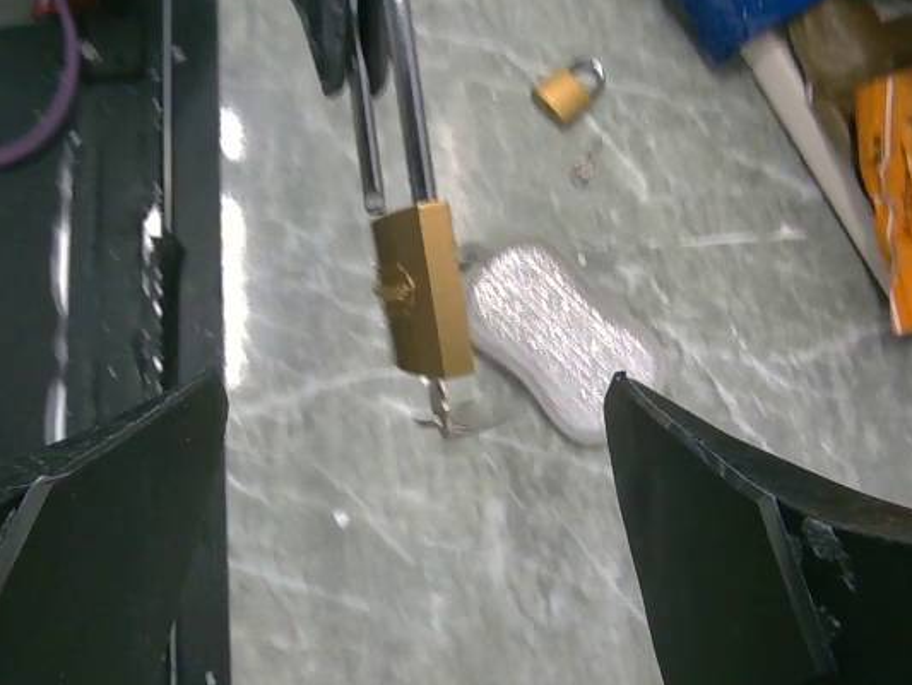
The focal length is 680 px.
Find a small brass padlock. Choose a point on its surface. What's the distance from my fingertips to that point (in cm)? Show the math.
Where the fingertips would meet: pixel (412, 395), depth ≈ 14.9 cm
Small brass padlock: pixel (563, 96), depth ≈ 50.0 cm
Forward = object depth − fingertip depth = 50.0 − 14.9 = 35.1 cm
Right of the fingertips ≈ 10.0 cm
Down from the fingertips ≈ -17.8 cm
Straight-line distance = √(forward² + right² + down²) = √(35.1² + 10.0² + (-17.8)²) = 40.6 cm
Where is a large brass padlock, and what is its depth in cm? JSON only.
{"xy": [418, 285], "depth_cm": 17.7}
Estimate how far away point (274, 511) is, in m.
0.434
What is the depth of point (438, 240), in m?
0.172
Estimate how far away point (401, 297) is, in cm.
18.5
